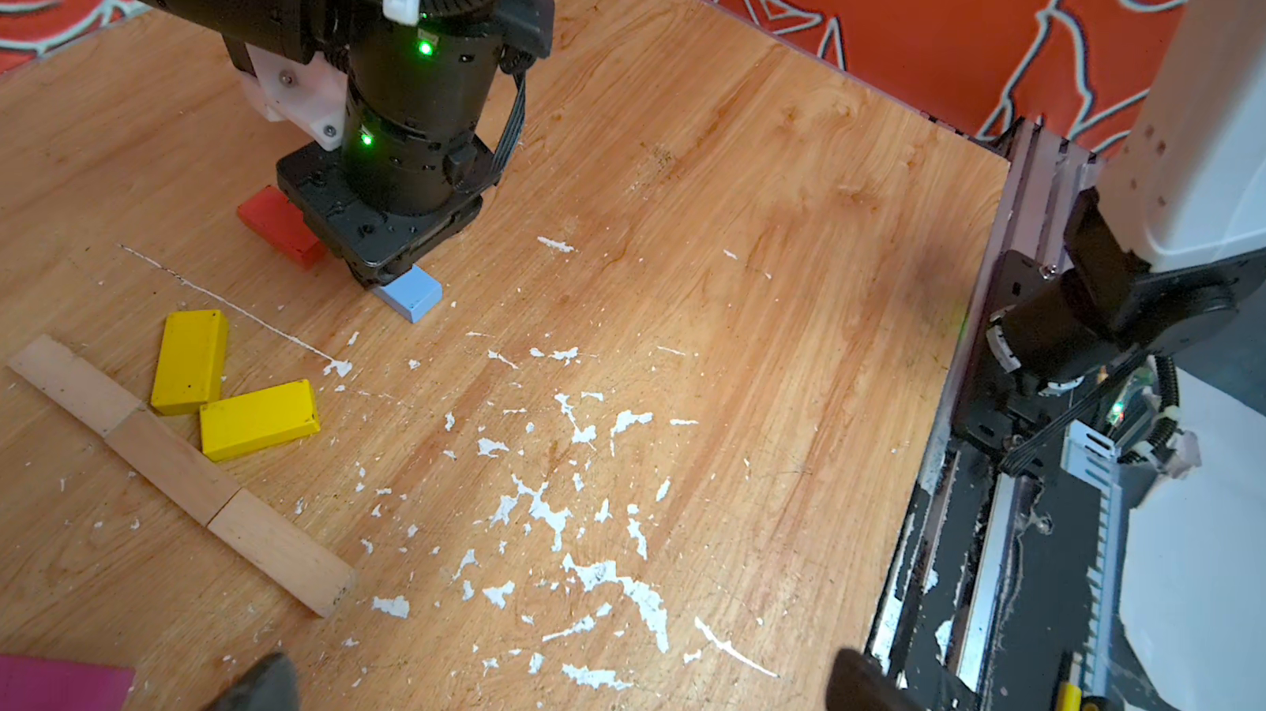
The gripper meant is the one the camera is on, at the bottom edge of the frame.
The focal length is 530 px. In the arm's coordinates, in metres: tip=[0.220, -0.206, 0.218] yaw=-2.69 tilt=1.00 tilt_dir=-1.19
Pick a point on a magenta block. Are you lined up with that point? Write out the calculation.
Magenta block: at (38, 704)
Going straight down, the gripper lands at: (515, 695)
Error right in the image ≈ -0.208 m
Error up in the image ≈ -0.003 m
Image right, in the arm's axes = (cos(yaw), sin(yaw)) = (cos(-2.69), sin(-2.69)) = (-0.900, -0.436)
Image up, in the arm's axes = (-sin(yaw), cos(yaw)) = (0.436, -0.900)
Move = error right × image right + error up × image up = -0.208 × (-0.900, -0.436) + (-0.003) × (0.436, -0.900) = (0.186, 0.093) m
Target = tip + move = (0.220, -0.206) + (0.186, 0.093) = (0.406, -0.113) m
Length of the move = √(0.186² + 0.093²) = 0.208 m
Lined up (within 0.02 m)? 0.208 ≥ 0.02, so no
